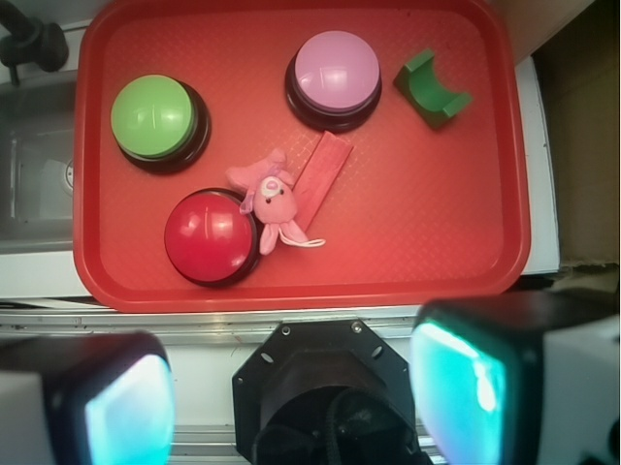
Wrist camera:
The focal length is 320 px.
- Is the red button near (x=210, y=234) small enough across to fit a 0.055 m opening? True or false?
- False.
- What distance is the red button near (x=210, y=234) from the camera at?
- 25.0 cm.
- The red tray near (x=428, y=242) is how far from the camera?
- 28.8 cm.
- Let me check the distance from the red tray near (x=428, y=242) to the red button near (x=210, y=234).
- 19.1 cm.
